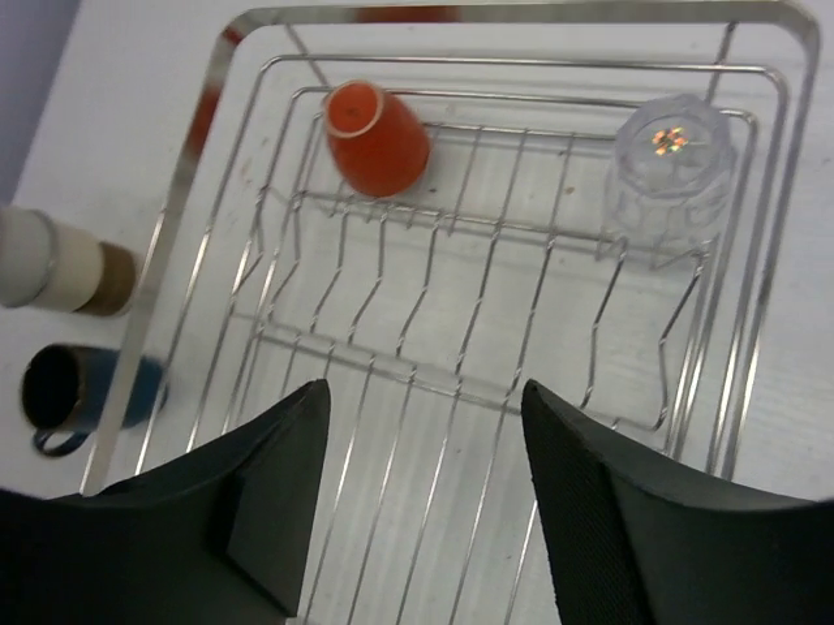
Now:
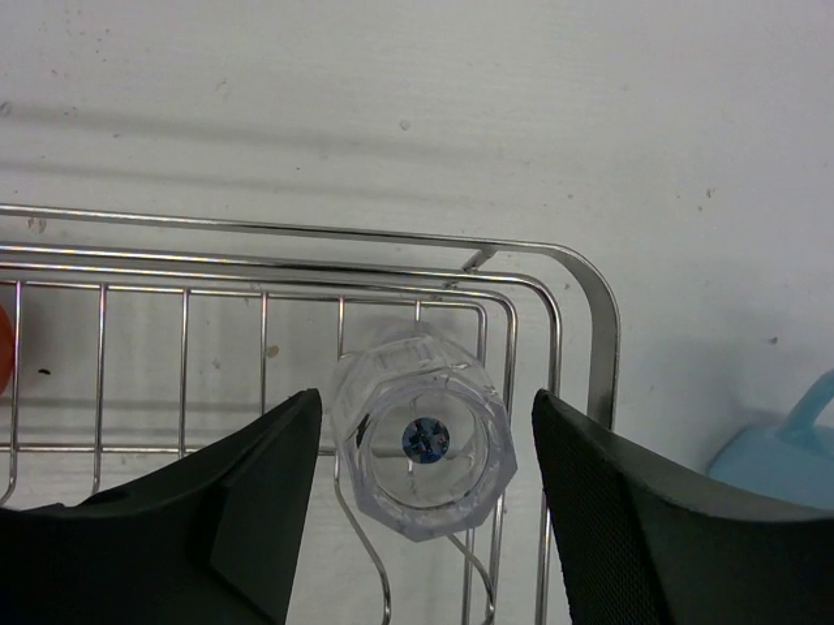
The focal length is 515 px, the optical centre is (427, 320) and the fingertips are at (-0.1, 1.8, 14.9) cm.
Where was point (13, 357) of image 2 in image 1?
[423, 168]
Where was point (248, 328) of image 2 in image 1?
[556, 174]
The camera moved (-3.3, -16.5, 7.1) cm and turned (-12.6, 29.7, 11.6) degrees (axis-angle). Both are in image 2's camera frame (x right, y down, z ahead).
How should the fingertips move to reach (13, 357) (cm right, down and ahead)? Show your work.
Match in image 1: (423, 168)
Lens distortion: small
Corrected for the turn = (423, 168) rotated by (12.6, -29.7, -11.6) degrees = (53, 27)
Parallax in y = 27 - 357 = -330 px
Pixels from centre = 27 - 320 = -293 px
Depth = (focal length * move down - pixels from centre * move ahead) / parallax = (515 * (-16.5) - (-293) * 7.1) / (-330) = (-8497.5 - (-2080.3)) / (-330) = -6417.2 / (-330) = 19.4 cm
Right of the camera ≈ -15.8 cm
Down from the camera ≈ 1.4 cm
From the fingertips = (right, down, depth) - fingertips = (-15.8, 1.4, 19.4) - (-0.1, 1.8, 14.9) = (-15.7, -0.4, 4.5) cm
If I closed now, would that point be between the fingertips? no
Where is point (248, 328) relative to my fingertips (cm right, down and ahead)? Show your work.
Match in image 1: (556, 174)
Lens distortion: small
Corrected for the turn = (556, 174) rotated by (12.6, -29.7, -11.6) degrees = (233, 37)
Parallax in y = 37 - 328 = -291 px
Pixels from centre = 37 - 320 = -283 px
Depth = (focal length * move down - pixels from centre * move ahead) / parallax = (515 * (-16.5) - (-283) * 7.1) / (-291) = (-8497.5 - (-2009.3)) / (-291) = -6488.2 / (-291) = 22.3 cm
Right of the camera = (x - centre x) * depth / focal length = (248 - 427) * 22.3 / 515 = -7.8 cm
Down from the camera = (y - centre y) * depth / focal length = (328 - 320) * 22.3 / 515 = 0.3 cm
From the fingertips = (right, down, depth) - fingertips = (-7.8, 0.3, 22.3) - (-0.1, 1.8, 14.9) = (-7.7, -1.5, 7.4) cm
If I closed now, would that point be between the fingertips? no
